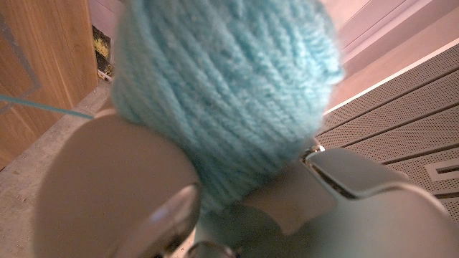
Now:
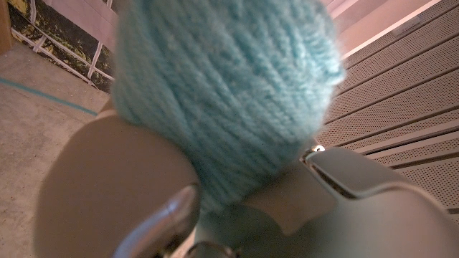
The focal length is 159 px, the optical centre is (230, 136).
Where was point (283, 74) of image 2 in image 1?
moved
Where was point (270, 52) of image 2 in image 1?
moved
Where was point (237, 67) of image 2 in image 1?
moved
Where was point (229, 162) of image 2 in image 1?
moved
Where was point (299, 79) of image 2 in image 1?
moved
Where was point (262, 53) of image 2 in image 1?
moved
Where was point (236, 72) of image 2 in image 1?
moved
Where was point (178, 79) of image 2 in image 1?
moved
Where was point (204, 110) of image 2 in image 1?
moved
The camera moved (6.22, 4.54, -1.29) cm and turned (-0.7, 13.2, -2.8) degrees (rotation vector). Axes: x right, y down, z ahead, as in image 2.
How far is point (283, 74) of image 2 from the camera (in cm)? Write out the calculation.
In image 1: it moved, so can't triangulate
Estimated depth ≈ 6.2 cm
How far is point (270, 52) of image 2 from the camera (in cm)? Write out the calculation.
In image 1: it moved, so can't triangulate
Estimated depth ≈ 5.9 cm
